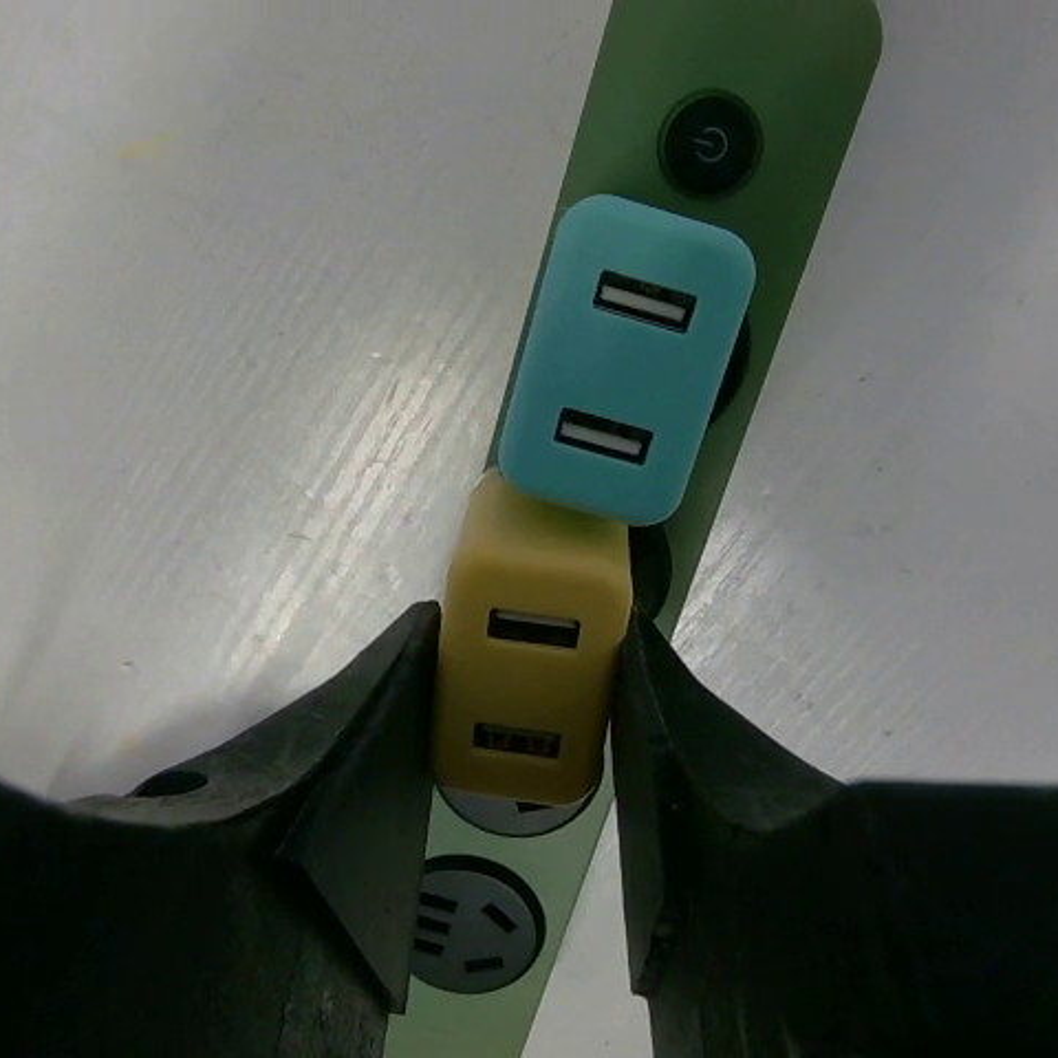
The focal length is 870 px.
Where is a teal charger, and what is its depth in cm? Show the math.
Position in the image: (644, 287)
Edges: (579, 510), (668, 212)
Size in the image = √((668 - 579)² + (510 - 212)²) = 311 px
Actual size ≈ 3.9 cm
Depth = focal length · actual size / size in the image = 870 · 3.9 / 311 = 10.9 cm
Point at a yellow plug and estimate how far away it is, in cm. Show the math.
Position in the image: (536, 600)
Edges: (441, 624), (615, 655)
Size in the image = √((615 - 441)² + (655 - 624)²) = 177 px
Actual size ≈ 2.5 cm
Depth = focal length · actual size / size in the image = 870 · 2.5 / 177 = 12.3 cm
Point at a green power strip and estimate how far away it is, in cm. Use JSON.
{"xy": [724, 104], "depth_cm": 13.3}
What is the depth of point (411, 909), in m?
0.12
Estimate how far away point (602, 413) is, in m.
0.11
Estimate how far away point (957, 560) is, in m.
0.18
